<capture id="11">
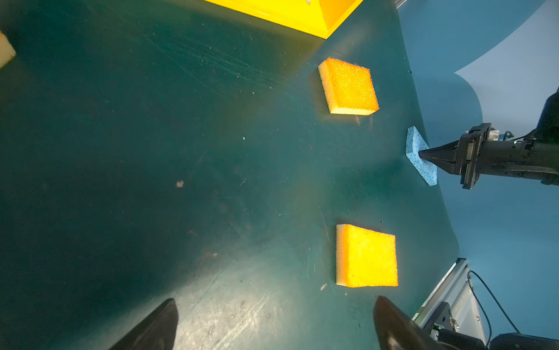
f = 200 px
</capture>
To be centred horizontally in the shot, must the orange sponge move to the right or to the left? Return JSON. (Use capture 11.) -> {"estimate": "left"}
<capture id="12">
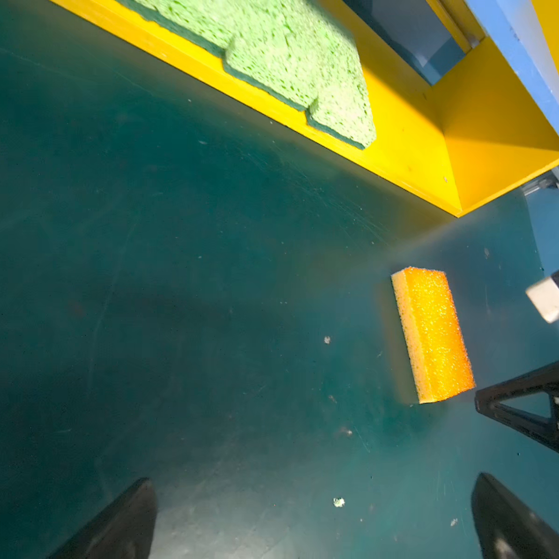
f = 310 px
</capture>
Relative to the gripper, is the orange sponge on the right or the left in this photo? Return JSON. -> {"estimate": "right"}
